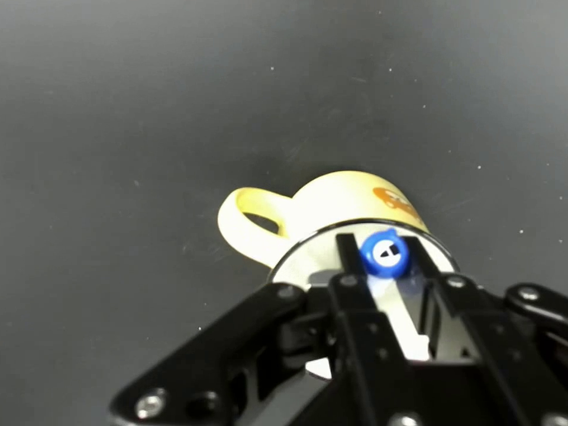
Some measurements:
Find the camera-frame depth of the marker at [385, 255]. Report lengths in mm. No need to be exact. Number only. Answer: 156
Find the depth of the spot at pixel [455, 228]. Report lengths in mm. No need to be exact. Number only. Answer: 280
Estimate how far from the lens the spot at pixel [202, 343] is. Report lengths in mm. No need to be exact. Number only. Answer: 100
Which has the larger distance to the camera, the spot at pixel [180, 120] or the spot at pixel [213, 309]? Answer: spot at pixel [213, 309]
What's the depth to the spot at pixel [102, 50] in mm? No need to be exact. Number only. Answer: 243
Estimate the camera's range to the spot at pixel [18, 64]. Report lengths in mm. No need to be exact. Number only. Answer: 249
